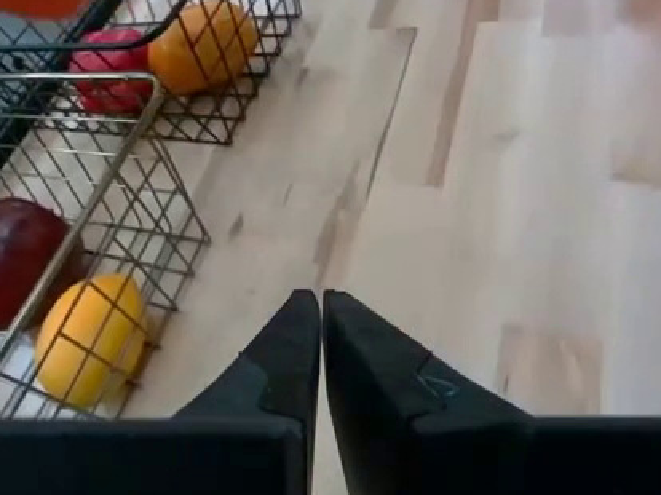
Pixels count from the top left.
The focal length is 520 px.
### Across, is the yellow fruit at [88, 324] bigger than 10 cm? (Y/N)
N

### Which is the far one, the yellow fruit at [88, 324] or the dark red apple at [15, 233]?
the dark red apple

